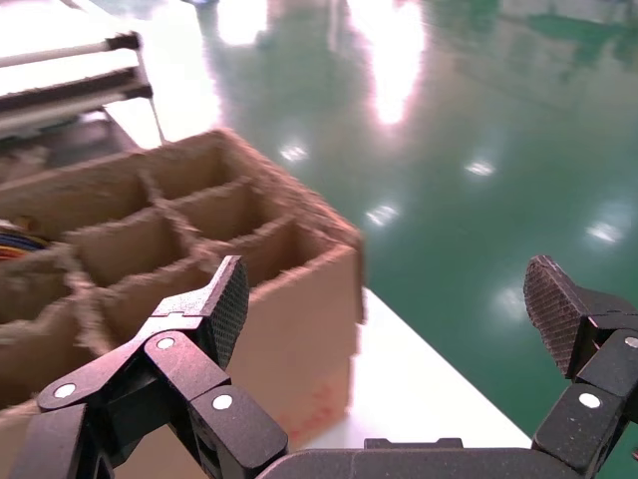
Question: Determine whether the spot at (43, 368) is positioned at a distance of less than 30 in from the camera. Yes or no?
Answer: Yes

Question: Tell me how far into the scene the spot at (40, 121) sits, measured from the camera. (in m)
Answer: 1.015 m

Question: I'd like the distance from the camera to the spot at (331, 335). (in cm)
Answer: 39.0 cm

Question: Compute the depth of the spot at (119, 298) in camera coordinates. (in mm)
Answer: 356 mm

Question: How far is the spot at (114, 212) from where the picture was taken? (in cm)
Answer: 49.0 cm

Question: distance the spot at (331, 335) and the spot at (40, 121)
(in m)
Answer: 0.951 m

